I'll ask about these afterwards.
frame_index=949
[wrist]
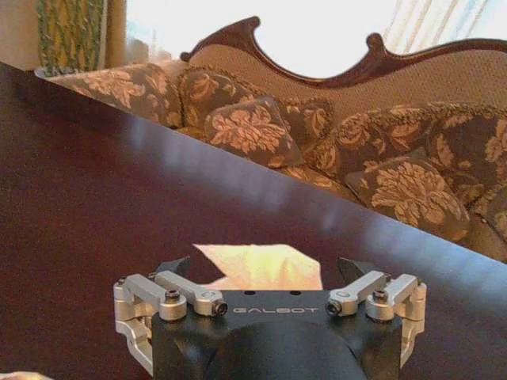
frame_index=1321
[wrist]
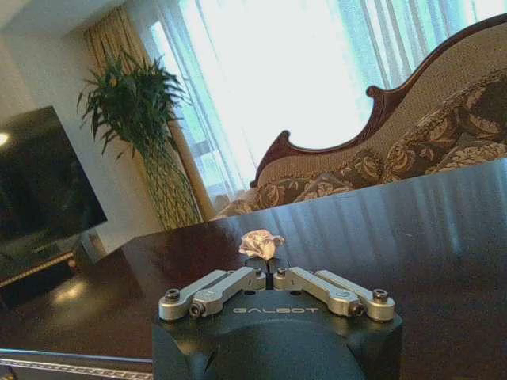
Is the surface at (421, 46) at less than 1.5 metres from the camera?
no
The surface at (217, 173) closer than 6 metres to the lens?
yes
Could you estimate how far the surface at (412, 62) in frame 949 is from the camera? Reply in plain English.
Close to 1.32 metres.
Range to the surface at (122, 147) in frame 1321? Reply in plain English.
2.94 metres, roughly.
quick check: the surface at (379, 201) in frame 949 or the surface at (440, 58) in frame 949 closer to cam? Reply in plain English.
It looks like the surface at (379, 201) in frame 949 is nearer.
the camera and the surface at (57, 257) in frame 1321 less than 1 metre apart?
no
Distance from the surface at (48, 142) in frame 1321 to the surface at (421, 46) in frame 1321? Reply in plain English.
roughly 2.64 metres
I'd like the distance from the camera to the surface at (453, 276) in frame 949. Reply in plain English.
Maybe 0.30 metres.
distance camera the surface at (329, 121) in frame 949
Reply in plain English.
Around 1.34 metres.
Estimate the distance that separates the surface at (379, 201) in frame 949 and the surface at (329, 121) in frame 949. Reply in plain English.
About 0.44 metres, straight-line.
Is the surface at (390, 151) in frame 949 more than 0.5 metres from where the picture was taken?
yes
